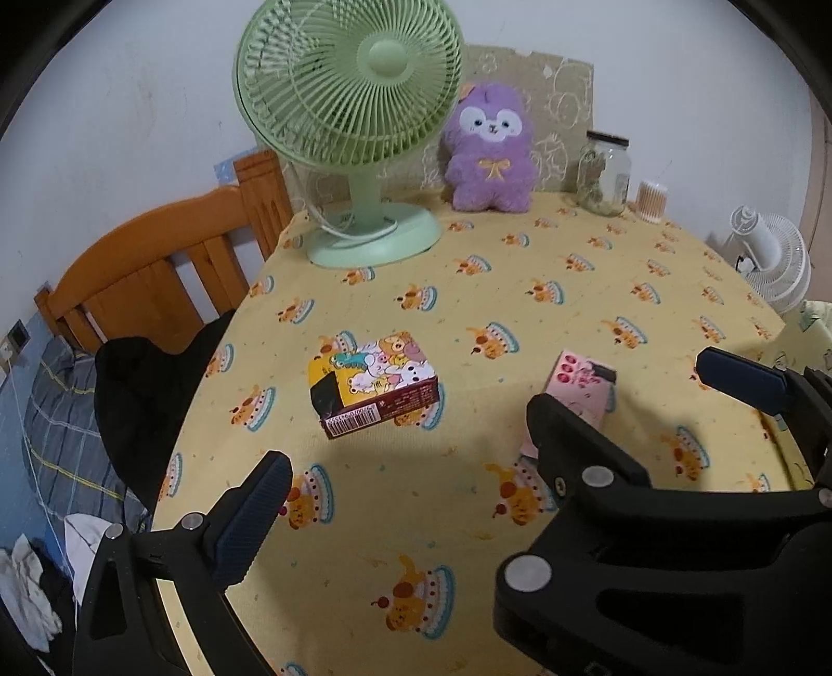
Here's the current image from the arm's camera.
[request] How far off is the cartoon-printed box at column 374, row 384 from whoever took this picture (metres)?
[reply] 0.184 m.
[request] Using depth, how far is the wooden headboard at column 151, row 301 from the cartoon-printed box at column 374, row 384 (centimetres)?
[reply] 71.4 cm.
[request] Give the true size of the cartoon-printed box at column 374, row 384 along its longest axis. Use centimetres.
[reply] 7.4 cm.
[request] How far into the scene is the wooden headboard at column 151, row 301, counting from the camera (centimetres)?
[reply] 54.1 cm.
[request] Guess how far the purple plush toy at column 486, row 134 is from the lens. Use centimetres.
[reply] 36.3 cm.
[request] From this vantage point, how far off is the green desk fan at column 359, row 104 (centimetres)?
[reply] 18.5 cm.
